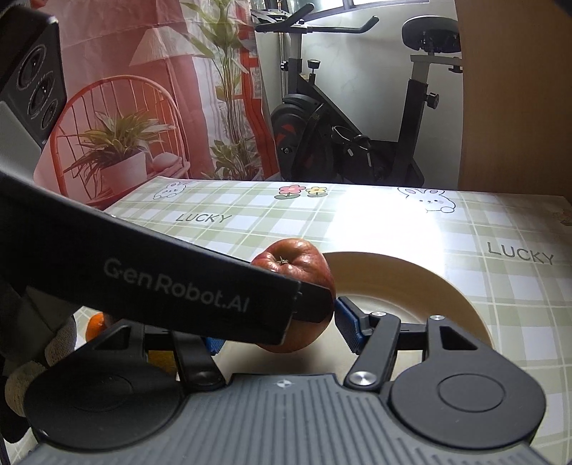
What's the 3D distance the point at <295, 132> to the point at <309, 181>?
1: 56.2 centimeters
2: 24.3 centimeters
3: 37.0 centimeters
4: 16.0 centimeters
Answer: 2
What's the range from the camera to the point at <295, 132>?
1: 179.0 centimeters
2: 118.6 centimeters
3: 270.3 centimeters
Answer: 2
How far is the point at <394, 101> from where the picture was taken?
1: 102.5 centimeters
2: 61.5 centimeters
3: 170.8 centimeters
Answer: 1
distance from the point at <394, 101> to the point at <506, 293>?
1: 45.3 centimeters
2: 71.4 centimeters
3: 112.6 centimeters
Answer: 3
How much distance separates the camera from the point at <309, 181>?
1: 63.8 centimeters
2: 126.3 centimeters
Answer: 2
